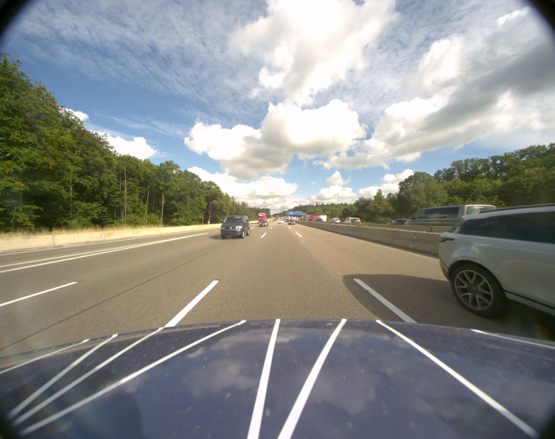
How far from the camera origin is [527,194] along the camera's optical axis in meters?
38.2

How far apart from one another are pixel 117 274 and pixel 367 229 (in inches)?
557

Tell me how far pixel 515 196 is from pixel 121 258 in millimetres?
61414

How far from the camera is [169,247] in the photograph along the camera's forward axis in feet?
41.0

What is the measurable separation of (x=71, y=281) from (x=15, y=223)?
140ft

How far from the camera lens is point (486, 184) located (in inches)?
1825

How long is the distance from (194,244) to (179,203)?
71026 mm

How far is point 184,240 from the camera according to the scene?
1712 cm

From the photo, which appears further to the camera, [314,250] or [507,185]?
[507,185]

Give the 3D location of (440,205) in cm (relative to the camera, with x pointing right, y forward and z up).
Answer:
(3581, 4312, 367)

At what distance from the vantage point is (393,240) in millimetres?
5078

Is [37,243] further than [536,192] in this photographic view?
No

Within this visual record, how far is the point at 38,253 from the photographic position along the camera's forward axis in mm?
11470

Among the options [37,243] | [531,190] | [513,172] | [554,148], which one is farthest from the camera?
[554,148]

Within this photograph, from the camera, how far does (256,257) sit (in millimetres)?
8580

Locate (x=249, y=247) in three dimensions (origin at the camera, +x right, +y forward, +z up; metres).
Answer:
(-1.77, 11.68, -1.57)

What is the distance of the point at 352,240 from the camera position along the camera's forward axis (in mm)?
14033

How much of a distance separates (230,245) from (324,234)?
34.1 ft

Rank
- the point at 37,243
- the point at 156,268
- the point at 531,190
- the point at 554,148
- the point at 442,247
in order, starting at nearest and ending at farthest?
the point at 442,247 < the point at 156,268 < the point at 37,243 < the point at 531,190 < the point at 554,148

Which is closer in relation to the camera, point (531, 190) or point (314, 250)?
point (314, 250)

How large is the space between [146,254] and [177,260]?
2771 millimetres

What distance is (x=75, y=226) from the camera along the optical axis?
34.1 metres

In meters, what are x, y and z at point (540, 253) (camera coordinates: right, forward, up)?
(3.44, 2.57, -0.42)
